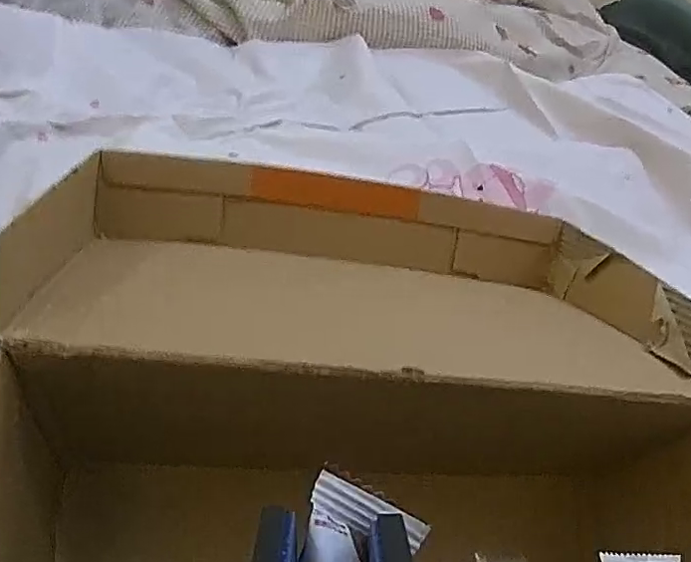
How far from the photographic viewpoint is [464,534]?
10.42 inches

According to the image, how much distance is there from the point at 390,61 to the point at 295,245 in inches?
19.90

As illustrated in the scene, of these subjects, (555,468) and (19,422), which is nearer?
(19,422)

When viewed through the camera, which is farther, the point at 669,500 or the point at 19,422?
the point at 669,500

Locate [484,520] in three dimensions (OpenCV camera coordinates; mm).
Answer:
(67, 112, 271)

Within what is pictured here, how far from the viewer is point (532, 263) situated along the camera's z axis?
0.386 metres

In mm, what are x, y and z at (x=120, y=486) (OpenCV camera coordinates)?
(-95, 84, 235)

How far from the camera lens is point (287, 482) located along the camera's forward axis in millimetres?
256

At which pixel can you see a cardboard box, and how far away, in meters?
(364, 424), 0.218 meters

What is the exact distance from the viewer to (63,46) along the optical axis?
1.795 feet

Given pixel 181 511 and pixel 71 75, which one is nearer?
pixel 181 511

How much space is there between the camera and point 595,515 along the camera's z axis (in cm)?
28.9

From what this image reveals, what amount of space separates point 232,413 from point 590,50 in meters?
1.002

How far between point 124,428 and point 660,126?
770mm

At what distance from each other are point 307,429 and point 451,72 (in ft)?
2.205

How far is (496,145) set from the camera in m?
0.641

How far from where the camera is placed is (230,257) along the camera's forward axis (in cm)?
29.9

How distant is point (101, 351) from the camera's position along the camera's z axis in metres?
0.162
